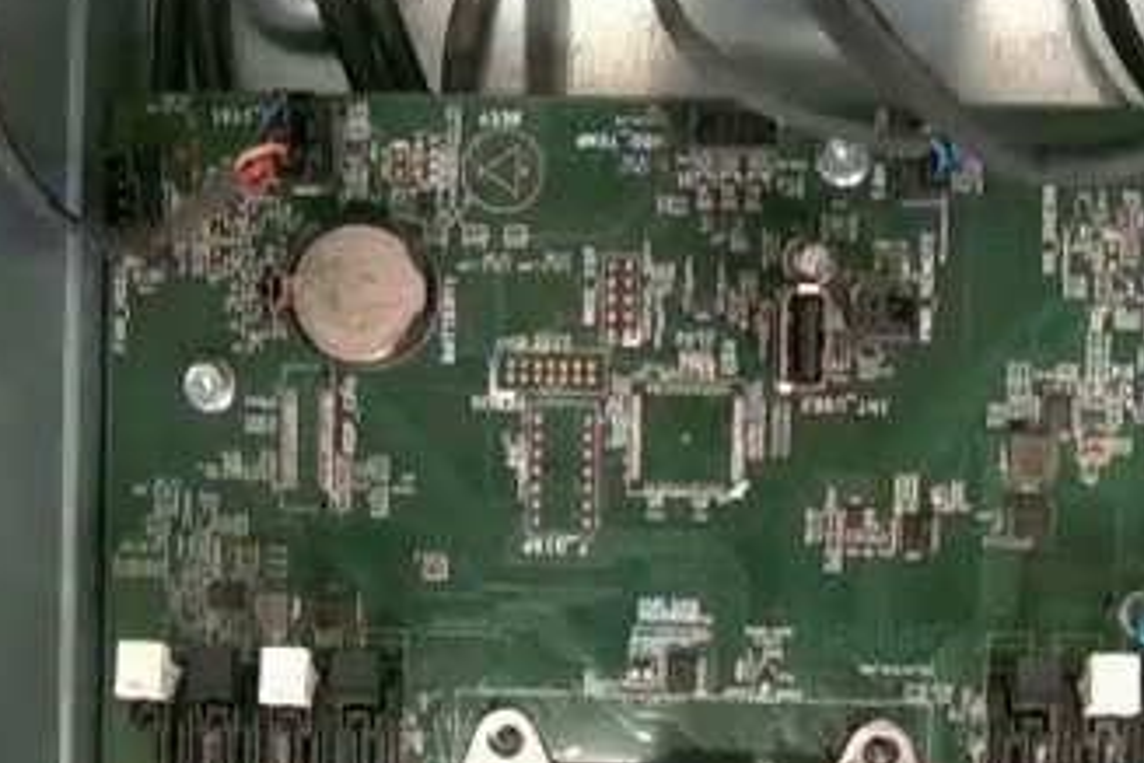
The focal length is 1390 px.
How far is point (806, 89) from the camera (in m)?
0.215
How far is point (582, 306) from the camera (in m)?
0.208
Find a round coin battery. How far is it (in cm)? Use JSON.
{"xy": [358, 278], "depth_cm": 20.3}
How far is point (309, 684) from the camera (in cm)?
19.6
